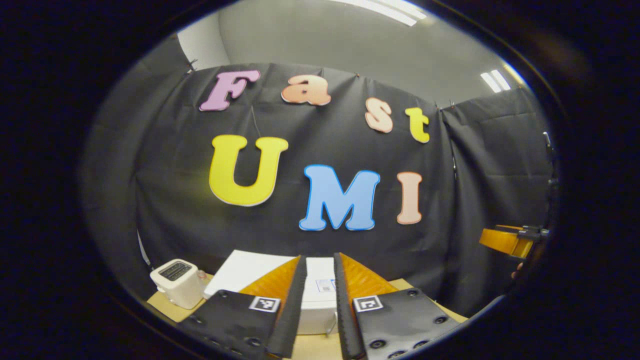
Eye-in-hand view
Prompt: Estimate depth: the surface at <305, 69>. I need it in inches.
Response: ~28.4 inches

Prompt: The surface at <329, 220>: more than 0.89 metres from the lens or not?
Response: nope

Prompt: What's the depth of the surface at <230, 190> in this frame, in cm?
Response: ~56.9 centimetres

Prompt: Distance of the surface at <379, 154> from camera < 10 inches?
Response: nope

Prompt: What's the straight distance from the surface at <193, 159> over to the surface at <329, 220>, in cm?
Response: ~67.7 centimetres

